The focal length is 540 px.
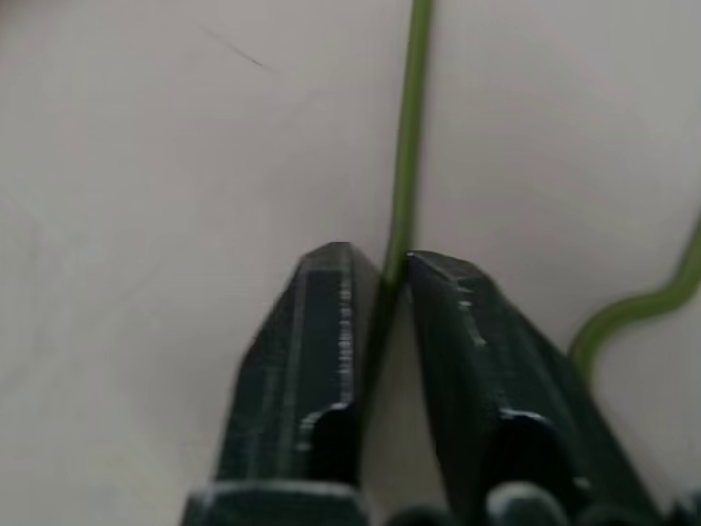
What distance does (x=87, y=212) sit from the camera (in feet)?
0.38

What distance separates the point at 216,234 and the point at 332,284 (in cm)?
4.4

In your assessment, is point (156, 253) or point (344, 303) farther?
point (156, 253)

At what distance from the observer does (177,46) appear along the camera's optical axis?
4.81 inches

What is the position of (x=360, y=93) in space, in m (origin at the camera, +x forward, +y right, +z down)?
(0.113, 0.002, -0.036)

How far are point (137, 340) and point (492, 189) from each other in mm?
77

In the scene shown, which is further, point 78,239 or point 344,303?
point 78,239

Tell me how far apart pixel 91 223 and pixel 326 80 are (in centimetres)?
6.0

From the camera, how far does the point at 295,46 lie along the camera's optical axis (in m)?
0.12

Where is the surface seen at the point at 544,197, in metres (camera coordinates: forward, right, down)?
(0.103, 0.037, -0.013)

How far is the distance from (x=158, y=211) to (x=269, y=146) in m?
0.03

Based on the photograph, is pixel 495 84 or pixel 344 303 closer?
pixel 344 303

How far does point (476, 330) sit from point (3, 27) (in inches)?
5.30

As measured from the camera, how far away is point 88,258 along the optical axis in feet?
0.37

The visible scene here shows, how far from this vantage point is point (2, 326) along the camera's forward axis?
0.11 meters

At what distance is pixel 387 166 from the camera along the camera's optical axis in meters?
0.11

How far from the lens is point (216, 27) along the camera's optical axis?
0.12 metres

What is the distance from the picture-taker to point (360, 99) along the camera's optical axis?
11.3cm

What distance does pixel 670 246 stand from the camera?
98 millimetres

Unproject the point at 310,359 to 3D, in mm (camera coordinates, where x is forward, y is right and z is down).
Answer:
(65, -5, 11)

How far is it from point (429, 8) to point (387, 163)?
0.121 feet
